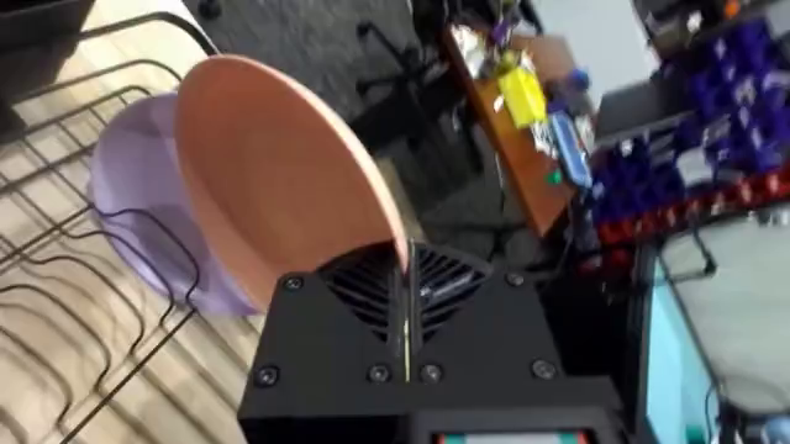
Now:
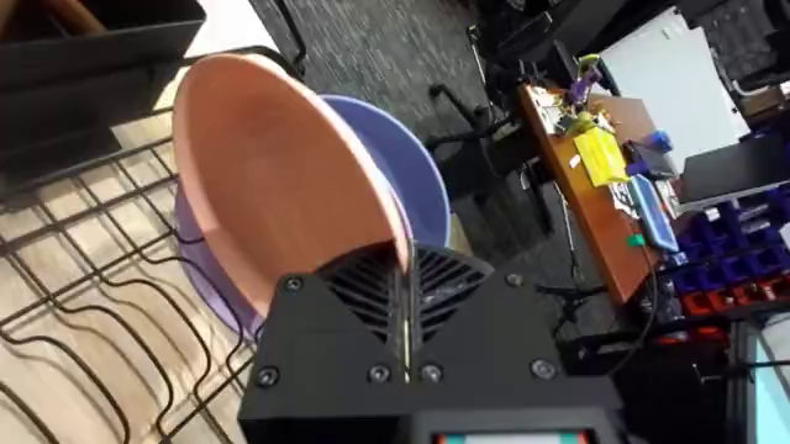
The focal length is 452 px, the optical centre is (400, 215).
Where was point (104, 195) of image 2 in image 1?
[13, 174]
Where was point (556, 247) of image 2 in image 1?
[486, 185]
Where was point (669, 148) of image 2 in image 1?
[587, 86]
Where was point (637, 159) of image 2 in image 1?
[557, 98]
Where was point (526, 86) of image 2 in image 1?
[451, 28]
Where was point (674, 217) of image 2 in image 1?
[590, 152]
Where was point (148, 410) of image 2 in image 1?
[87, 374]
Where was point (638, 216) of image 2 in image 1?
[557, 154]
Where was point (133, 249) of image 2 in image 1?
[53, 226]
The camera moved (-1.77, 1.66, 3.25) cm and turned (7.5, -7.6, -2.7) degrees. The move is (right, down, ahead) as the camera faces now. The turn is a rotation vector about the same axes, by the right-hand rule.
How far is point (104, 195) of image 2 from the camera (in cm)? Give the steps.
In image 1: (13, 174)
Lens distortion: small
Corrected for the turn = (13, 174) rotated by (-7.5, 7.6, 2.7) degrees = (109, 219)
Shift in y = 219 − 195 = 24 px
Pixels from centre = 219 − 215 = 4 px
Depth = (focal length × move down − pixels from centre × move ahead) ÷ shift = (452 × 1.66 − 4 × 3.25) ÷ 24 = (750.32 − 13) ÷ 24 = 737.32 ÷ 24 = 30.7 cm
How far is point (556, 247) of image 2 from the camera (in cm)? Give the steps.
In image 1: (486, 185)
Lens distortion: small
Corrected for the turn = (486, 185) rotated by (-7.5, 7.6, 2.7) degrees = (550, 250)
Shift in x = 550 − 556 = -6 px, too small to triangulate
Depth ≈ 273.6 cm
